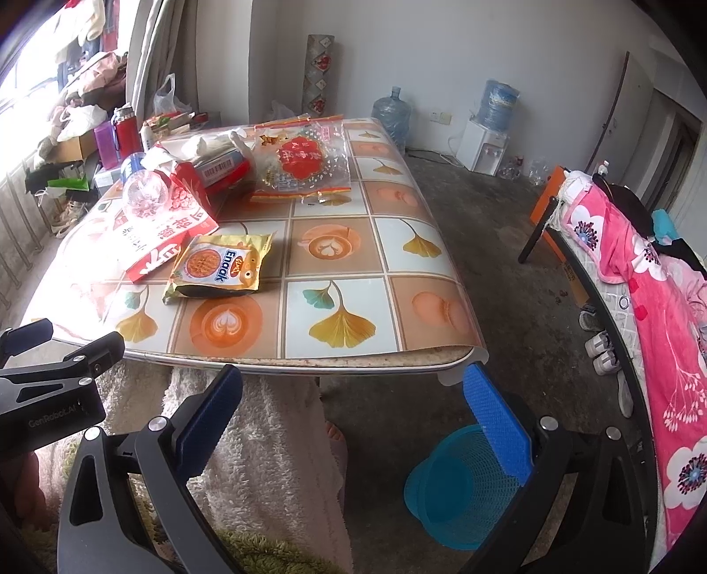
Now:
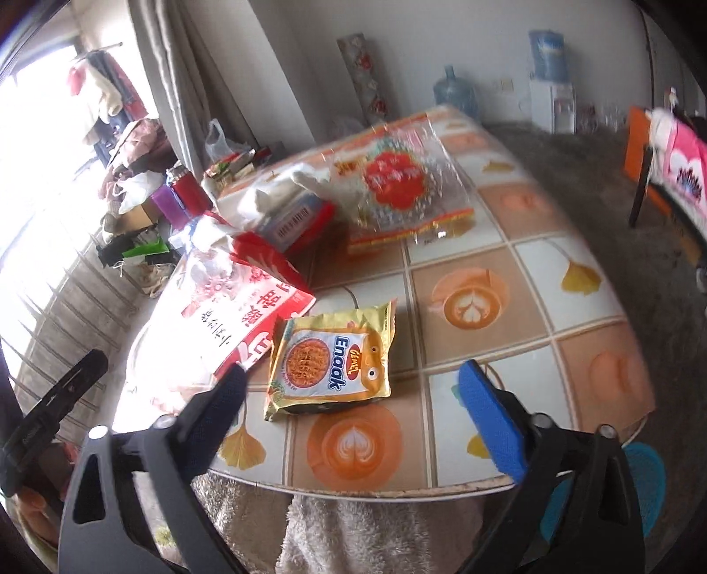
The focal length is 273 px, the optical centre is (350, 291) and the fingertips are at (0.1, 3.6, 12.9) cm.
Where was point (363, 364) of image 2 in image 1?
[243, 268]
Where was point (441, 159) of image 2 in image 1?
[340, 151]
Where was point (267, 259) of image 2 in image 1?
[194, 186]
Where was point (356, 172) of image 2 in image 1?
[274, 145]
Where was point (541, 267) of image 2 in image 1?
[390, 233]
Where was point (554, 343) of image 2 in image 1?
[387, 277]
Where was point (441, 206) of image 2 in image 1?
[328, 182]
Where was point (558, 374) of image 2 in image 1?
[386, 296]
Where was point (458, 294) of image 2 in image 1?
[322, 238]
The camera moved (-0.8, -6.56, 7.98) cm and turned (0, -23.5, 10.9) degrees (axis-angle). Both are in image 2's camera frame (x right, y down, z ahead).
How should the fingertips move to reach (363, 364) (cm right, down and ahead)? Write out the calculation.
In image 1: (243, 268)
Lens distortion: small
Corrected for the turn = (243, 268) rotated by (0, 23.5, -10.9) degrees = (357, 279)
Shift in y = 279 − 364 = -85 px
Pixels from centre = 279 − 291 = -12 px
Depth = (focal length × move down − pixels from centre × move ahead) ÷ shift = (273 × (-6.56) − (-12) × 7.98) ÷ (-85) = (-1790.88 − (-95.76)) ÷ (-85) = -1695.12 ÷ (-85) = 19.9 cm
Right of the camera = (x − centre x) × depth ÷ focal length = (363 − 350) × 19.9 ÷ 273 = 0.9 cm
Down from the camera = (y − centre y) × depth ÷ focal length = (364 − 291) × 19.9 ÷ 273 = 5.3 cm
From the fingertips = (right, down, depth) − fingertips = (0.9, 5.3, 19.9) − (0.1, 3.6, 12.9) = (0.8, 1.7, 7.0) cm
Between the fingers? no
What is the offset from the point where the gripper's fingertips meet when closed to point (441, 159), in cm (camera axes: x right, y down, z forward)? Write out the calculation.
In image 1: (340, 151)
Lens distortion: significant, but it mostly cancels in the depth
Corrected for the turn = (340, 151) rotated by (0, 23.5, -10.9) degrees = (427, 137)
Shift in y = 137 − 159 = -22 px
Pixels from centre = 137 − 291 = -154 px
Depth = (focal length × move down − pixels from centre × move ahead) ÷ shift = (273 × (-6.56) − (-154) × 7.98) ÷ (-22) = (-1790.88 − (-1228.92)) ÷ (-22) = -561.96 ÷ (-22) = 25.5 cm
Right of the camera ≈ 9.7 cm
Down from the camera ≈ -14.2 cm
From the fingertips = (right, down, depth) − fingertips = (9.7, -14.2, 25.5) − (0.1, 3.6, 12.9) = (9.6, -17.8, 12.6) cm
Between the fingers? no
